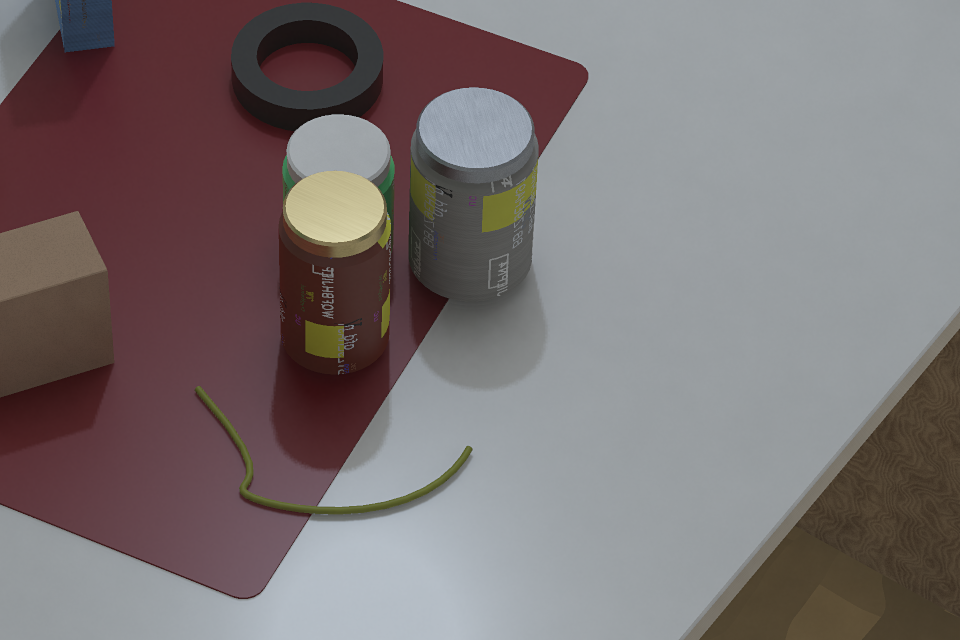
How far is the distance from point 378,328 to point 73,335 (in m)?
0.211

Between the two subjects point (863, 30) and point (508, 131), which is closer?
point (508, 131)

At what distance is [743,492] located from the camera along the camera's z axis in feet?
7.911

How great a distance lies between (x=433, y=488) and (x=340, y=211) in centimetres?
19.9

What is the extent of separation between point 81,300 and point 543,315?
13.19 inches

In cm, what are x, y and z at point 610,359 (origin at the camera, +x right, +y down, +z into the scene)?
(9.2, 2.8, 248.7)

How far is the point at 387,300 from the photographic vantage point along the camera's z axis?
2.443 m

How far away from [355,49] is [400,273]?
0.700ft

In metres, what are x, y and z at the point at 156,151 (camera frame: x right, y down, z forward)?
(-0.239, -0.125, 2.606)

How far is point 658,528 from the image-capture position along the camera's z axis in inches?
94.03

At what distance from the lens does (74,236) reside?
2414 millimetres

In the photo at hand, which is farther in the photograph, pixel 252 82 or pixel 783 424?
pixel 252 82

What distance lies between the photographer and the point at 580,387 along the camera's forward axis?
2469 millimetres

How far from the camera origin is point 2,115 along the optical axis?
103.36 inches

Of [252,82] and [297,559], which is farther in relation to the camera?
[252,82]

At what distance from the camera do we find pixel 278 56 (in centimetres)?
267.5

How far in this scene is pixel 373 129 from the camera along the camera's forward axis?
248.6 centimetres
